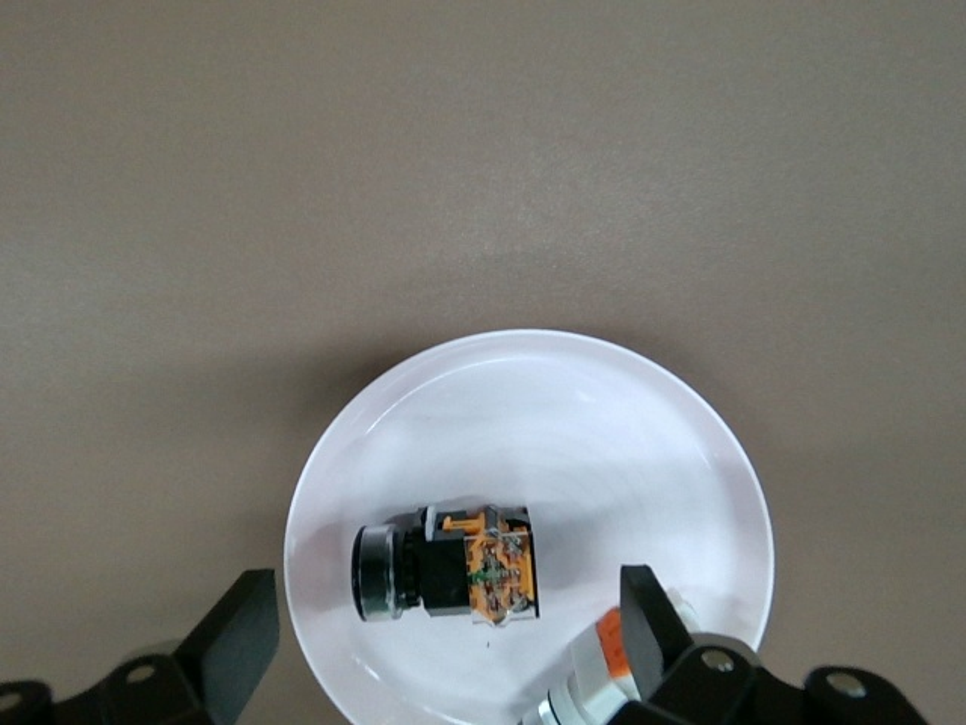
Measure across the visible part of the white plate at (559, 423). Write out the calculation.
True span ≈ 18.1 cm
Edge pixels: (287, 593), (742, 450)
Span in pixels = √((742 − 287)² + (593 − 450)²) = 477 px
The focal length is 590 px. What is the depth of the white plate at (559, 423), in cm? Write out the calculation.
Depth = focal length × true span / span in pixels = 590 × 18.1 / 477 = 22.4 cm
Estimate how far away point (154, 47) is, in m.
0.217
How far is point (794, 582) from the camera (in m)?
0.237
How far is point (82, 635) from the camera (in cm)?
24.3
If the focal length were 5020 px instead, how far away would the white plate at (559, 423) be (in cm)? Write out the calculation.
Depth = focal length × true span / span in pixels = 5020 × 18.1 / 477 = 190.5 cm
